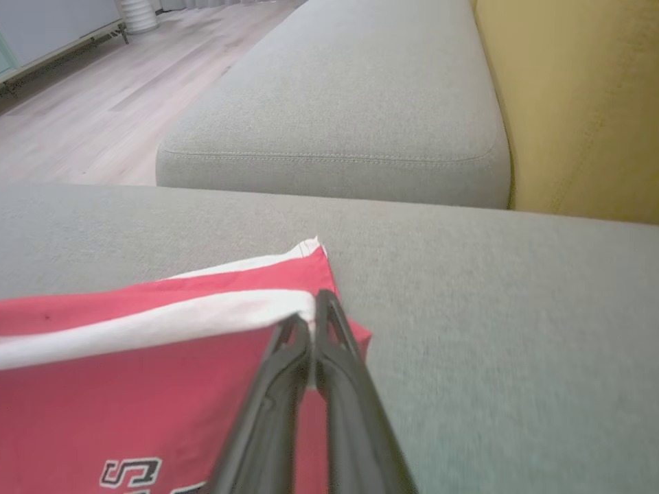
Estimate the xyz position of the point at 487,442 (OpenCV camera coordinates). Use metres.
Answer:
(0.081, 0.100, 0.168)

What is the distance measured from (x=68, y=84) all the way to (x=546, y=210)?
2.65 m

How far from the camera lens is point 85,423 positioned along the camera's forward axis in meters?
0.16

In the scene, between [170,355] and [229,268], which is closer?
[170,355]

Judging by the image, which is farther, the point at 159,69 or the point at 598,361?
the point at 159,69

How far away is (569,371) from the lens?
194 mm

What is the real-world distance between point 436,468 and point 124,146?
1.55 meters

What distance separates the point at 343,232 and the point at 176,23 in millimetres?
3545

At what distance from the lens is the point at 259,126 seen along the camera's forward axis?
52.5 centimetres

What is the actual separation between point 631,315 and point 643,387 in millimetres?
54

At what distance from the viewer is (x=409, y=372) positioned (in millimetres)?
197

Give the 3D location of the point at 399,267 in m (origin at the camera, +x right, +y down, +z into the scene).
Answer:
(0.053, 0.016, 0.262)

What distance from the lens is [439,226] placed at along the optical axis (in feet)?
1.00

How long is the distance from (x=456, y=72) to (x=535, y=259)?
0.47 metres

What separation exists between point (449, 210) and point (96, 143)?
1571mm

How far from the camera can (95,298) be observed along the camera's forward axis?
21.7 cm

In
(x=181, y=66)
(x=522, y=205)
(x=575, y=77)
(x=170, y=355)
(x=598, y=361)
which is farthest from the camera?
(x=181, y=66)

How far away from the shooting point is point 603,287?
24.2cm

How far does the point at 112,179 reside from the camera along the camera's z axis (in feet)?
3.80

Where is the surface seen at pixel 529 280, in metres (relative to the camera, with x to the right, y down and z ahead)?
(0.143, 0.025, 0.248)

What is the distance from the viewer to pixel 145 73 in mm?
2010

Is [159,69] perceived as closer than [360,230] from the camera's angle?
No

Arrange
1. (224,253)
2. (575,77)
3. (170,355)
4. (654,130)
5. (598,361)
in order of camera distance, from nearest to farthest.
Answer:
(170,355) → (598,361) → (224,253) → (654,130) → (575,77)
